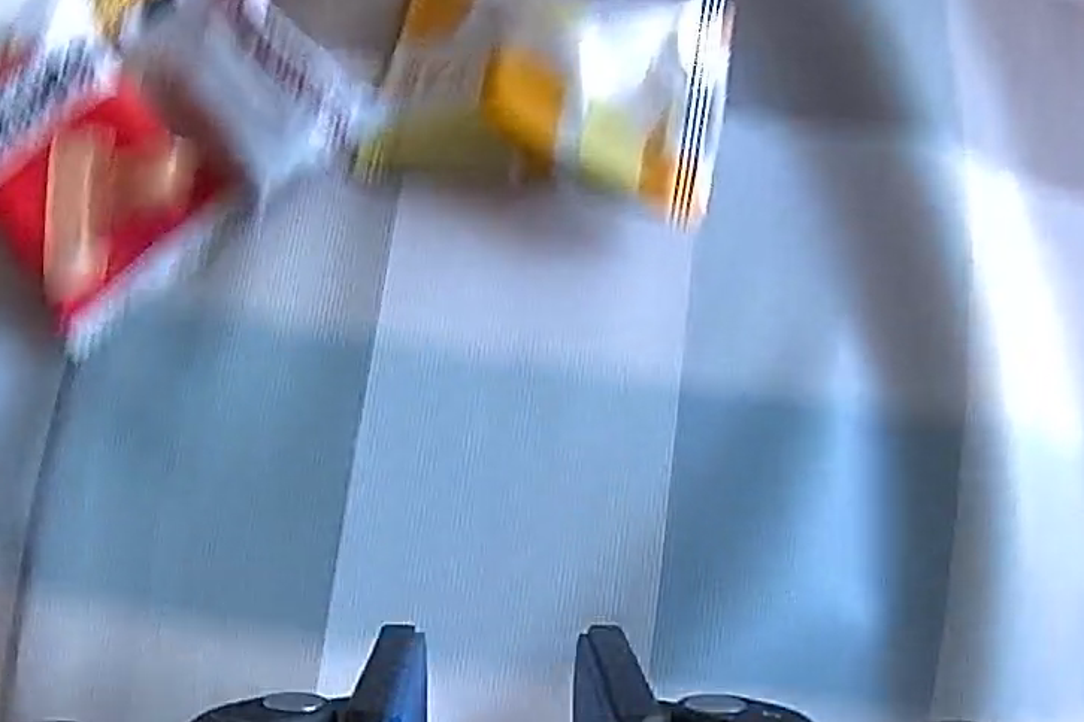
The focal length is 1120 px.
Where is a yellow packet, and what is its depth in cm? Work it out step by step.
Position in the image: (499, 84)
Opposite edges: (389, 60), (721, 112)
Size in the image = √((721 - 389)² + (112 - 60)²) = 336 px
True size ≈ 7.5 cm
Distance from the camera = focal length · true size / size in the image = 1120 · 7.5 / 336 = 25.0 cm
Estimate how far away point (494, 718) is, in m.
0.216
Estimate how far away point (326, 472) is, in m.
0.226
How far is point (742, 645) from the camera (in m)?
0.221
